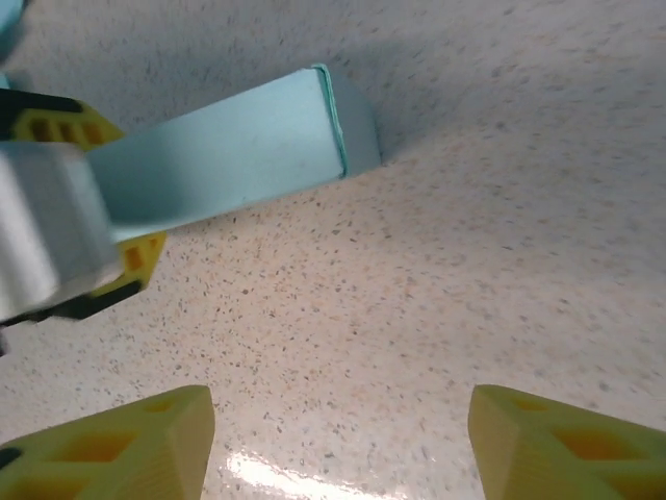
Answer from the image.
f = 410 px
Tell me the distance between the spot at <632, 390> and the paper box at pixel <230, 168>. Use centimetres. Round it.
Roughly 21 centimetres.

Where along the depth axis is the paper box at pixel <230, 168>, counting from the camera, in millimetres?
It's about 156 millimetres away.

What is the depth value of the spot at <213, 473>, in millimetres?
I'd estimate 255 millimetres.

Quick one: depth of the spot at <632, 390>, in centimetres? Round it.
The spot at <632, 390> sits about 19 centimetres away.

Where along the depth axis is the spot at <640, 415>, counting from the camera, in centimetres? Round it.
Estimated at 19 centimetres.

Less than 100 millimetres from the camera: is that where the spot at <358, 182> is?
Nope.

